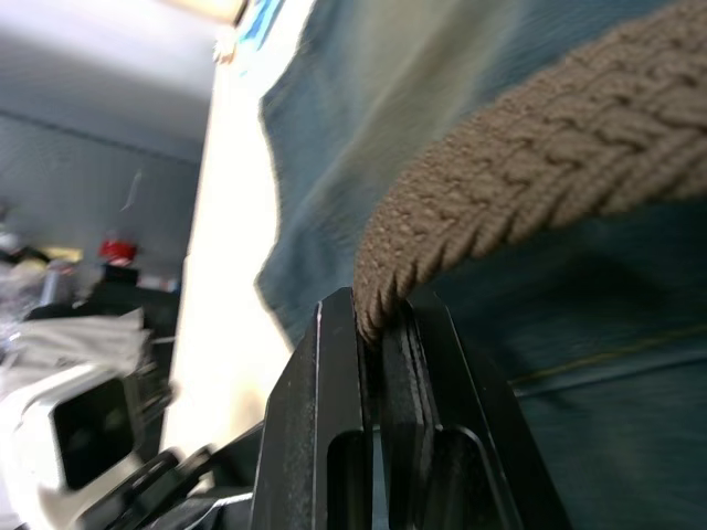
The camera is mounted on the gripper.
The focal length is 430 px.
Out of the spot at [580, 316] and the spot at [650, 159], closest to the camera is the spot at [650, 159].
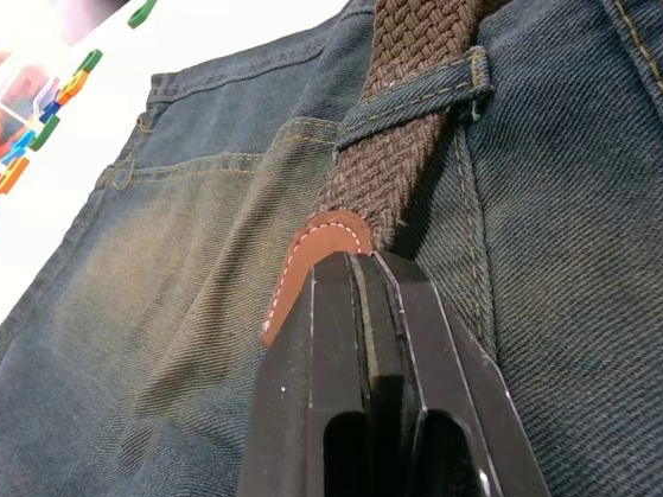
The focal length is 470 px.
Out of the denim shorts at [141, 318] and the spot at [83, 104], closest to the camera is the denim shorts at [141, 318].
